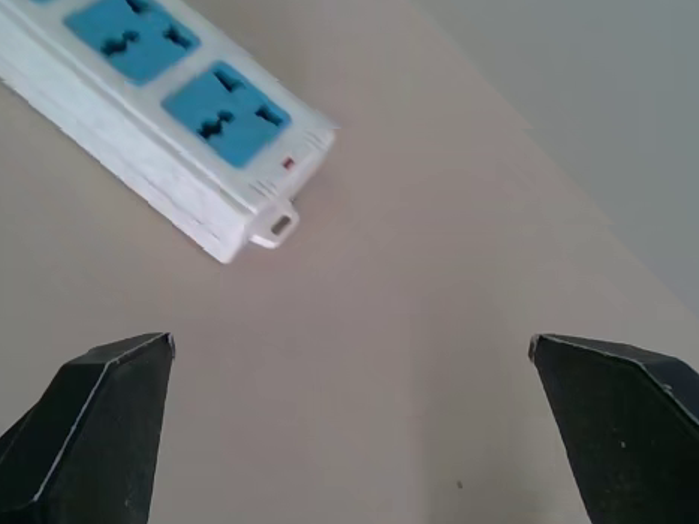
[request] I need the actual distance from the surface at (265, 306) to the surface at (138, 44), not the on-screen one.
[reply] 10.5 centimeters.
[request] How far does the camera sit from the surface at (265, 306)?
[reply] 22.8 centimeters.
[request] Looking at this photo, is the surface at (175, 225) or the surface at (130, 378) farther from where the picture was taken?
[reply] The surface at (175, 225).
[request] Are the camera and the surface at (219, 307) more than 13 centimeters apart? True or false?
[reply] True.
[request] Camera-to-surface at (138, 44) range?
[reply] 20.8 centimeters.
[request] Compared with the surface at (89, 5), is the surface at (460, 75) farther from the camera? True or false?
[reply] True.
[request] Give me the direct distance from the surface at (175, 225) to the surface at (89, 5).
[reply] 8.2 centimeters.
